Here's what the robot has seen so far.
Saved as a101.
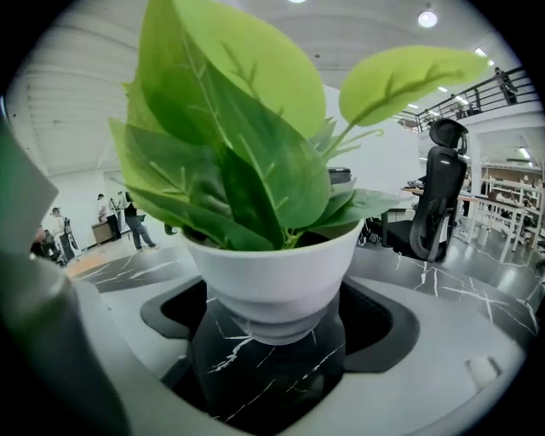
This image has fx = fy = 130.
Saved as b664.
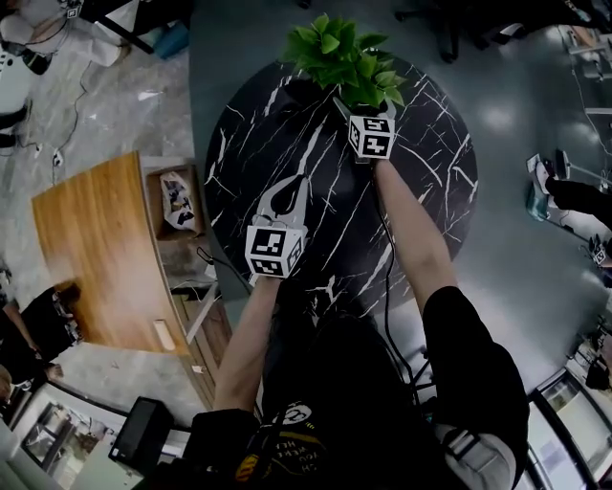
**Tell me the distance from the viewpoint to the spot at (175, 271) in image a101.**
17.0 centimetres

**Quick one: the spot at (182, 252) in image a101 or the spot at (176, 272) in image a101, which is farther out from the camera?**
the spot at (182, 252) in image a101

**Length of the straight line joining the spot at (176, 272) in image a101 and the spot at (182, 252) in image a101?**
7.5 centimetres

